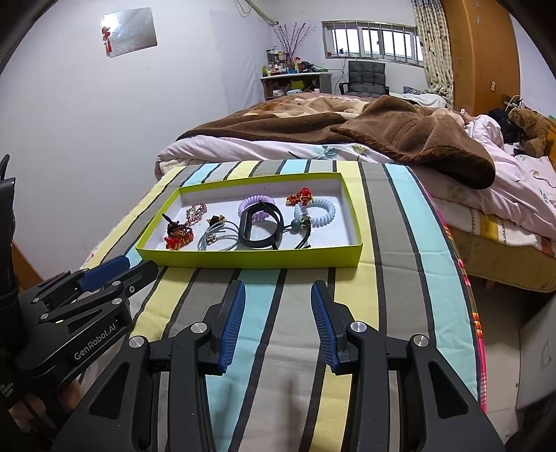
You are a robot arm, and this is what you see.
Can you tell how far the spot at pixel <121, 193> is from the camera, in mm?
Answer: 1095 millimeters
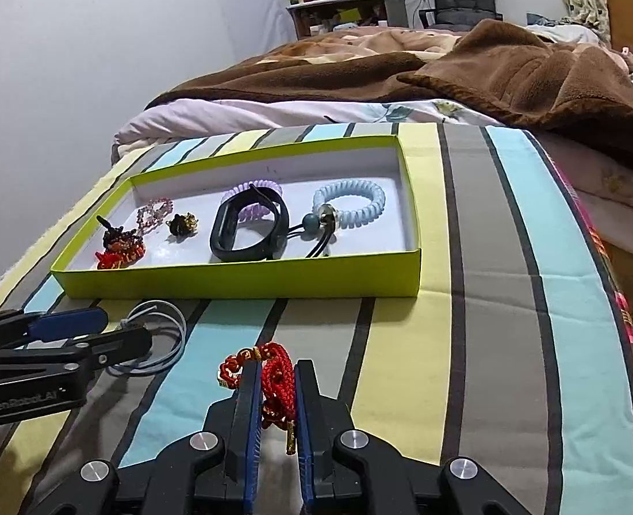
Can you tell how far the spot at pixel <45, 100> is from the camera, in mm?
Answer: 946 millimeters
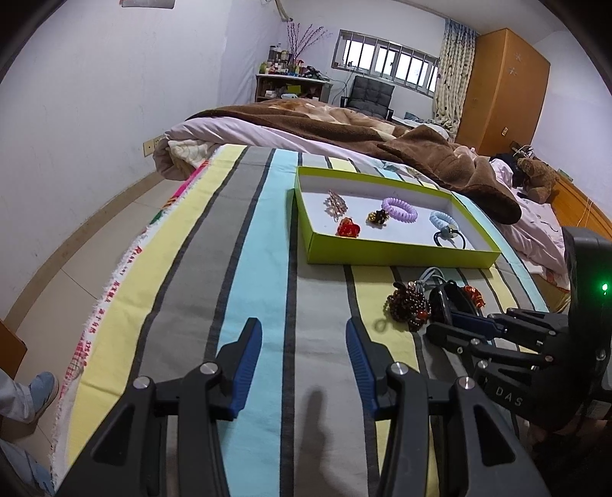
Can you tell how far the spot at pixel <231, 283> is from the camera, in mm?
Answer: 180 millimeters
